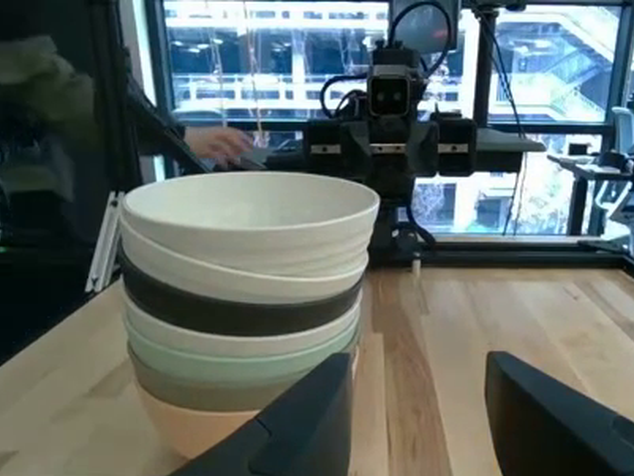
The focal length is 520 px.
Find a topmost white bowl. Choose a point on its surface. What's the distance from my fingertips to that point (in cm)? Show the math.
Where the fingertips would meet: at (426, 373), depth: about 10.9 cm
Topmost white bowl: at (298, 231), depth: about 25.4 cm
Forward = object depth - fingertip depth = 25.4 - 10.9 = 14.5 cm
Right of the fingertips: about -4.9 cm
Down from the fingertips: about -4.5 cm
Straight-line distance = sqrt(forward^2 + right^2 + down^2) = sqrt(14.5^2 + (-4.9)^2 + (-4.5)^2) = 16.0 cm
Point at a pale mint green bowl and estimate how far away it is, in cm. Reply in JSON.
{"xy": [188, 366], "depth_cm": 28.1}
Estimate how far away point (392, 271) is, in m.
0.75
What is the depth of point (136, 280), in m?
0.28
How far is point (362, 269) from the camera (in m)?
0.32
